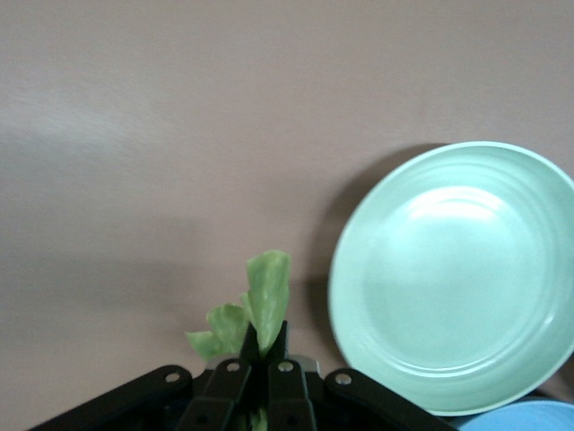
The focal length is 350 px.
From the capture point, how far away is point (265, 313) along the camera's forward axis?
0.437ft

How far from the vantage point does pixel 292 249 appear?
0.827ft

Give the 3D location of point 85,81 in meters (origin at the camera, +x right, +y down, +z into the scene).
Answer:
(-0.132, -0.089, 0.223)

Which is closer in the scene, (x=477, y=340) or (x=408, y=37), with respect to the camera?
(x=408, y=37)

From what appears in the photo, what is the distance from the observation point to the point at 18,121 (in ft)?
0.73

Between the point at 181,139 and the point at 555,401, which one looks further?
the point at 555,401

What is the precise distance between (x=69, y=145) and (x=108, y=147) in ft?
0.08

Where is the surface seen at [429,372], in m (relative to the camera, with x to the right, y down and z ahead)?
(0.105, 0.116, 0.261)

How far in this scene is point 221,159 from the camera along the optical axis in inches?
9.37

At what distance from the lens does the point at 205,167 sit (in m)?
0.24

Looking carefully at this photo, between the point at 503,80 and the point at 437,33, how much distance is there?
59 mm

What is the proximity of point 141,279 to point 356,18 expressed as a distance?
233 millimetres

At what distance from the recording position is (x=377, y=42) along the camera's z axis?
0.773ft

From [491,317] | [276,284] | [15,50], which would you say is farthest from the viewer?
[491,317]

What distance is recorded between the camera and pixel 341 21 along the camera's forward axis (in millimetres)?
231

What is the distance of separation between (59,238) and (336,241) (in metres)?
0.19

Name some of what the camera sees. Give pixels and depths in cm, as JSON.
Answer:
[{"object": "green plate", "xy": [456, 278], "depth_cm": 25.8}]

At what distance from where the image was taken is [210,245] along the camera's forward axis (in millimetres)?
246
